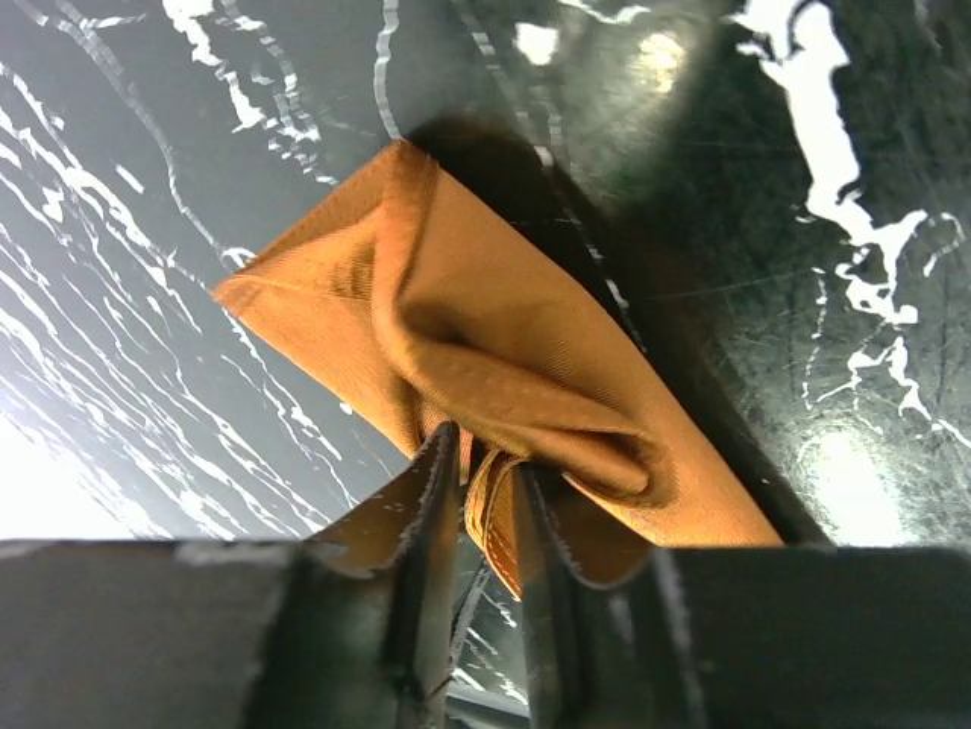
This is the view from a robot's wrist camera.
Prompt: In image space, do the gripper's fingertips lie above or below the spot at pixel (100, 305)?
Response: below

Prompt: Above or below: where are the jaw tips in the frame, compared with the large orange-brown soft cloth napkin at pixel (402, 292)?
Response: below

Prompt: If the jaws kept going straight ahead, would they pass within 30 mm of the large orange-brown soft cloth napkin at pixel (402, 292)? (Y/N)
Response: N

